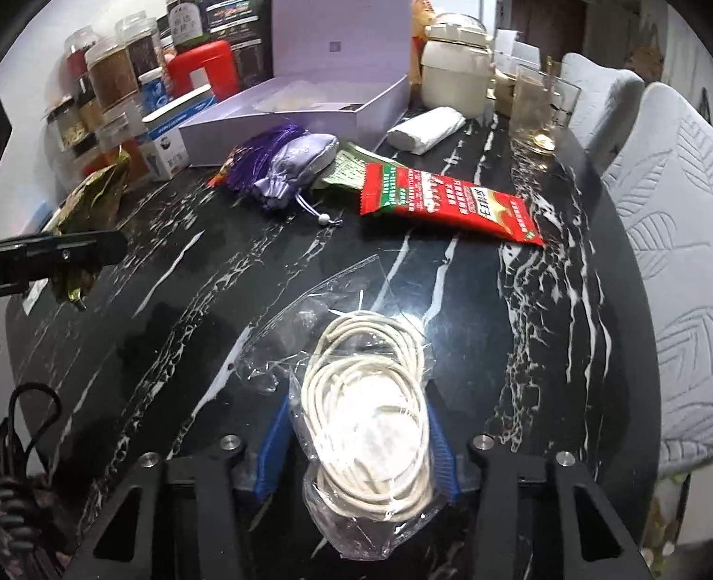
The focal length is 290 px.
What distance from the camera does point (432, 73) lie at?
299mm

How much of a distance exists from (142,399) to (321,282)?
128mm

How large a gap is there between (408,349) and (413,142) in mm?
219

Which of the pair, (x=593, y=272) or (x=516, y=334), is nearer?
(x=516, y=334)

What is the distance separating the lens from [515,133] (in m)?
0.293

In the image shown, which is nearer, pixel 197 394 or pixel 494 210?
pixel 197 394

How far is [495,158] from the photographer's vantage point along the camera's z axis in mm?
267

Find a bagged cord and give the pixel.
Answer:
[368,412]

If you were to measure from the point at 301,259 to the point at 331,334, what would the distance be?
0.065 m

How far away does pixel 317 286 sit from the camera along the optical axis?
0.164 metres

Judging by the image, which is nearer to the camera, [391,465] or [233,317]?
[391,465]

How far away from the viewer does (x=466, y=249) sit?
0.178m

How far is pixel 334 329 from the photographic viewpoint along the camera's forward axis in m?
0.134

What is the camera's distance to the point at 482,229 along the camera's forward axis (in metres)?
0.179

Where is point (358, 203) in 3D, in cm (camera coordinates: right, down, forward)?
(0.2, -6.5, 21.2)

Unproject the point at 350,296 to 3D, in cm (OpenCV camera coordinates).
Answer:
(-0.3, 0.4, 15.8)

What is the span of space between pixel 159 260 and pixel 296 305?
0.133m

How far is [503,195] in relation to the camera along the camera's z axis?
0.203 metres
